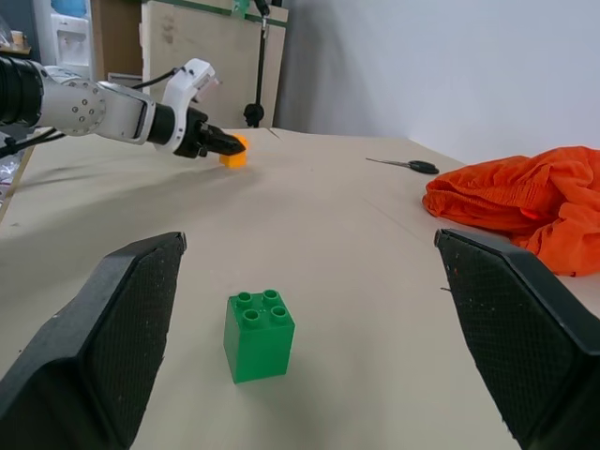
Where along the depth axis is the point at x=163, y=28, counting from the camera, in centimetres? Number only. 108.1
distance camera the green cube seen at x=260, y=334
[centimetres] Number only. 19.9
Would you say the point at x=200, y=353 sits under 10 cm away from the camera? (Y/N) N
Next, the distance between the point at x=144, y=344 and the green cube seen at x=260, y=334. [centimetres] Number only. 13.0
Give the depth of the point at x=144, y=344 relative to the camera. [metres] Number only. 0.074
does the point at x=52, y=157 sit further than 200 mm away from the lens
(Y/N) Y
